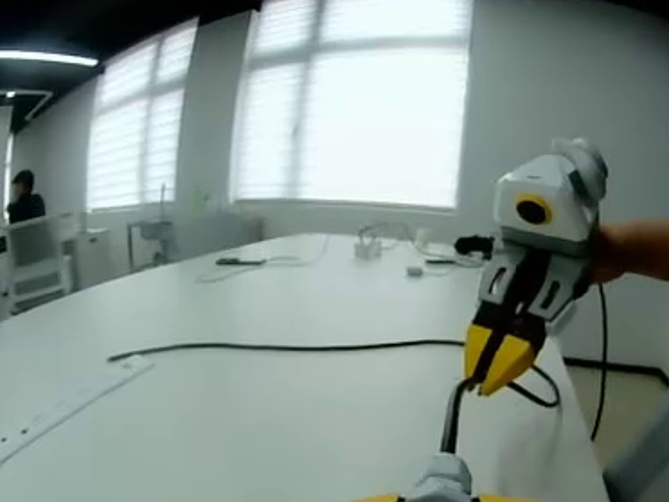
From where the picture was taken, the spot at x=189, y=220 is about 118.2 in away.
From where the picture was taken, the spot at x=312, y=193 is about 106.1 in away.
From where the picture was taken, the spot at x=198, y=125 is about 121.9 in away.
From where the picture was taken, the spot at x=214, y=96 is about 118.1 in away.
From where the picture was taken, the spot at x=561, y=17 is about 71.3 in away.
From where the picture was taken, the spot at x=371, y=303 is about 32.0 in away.
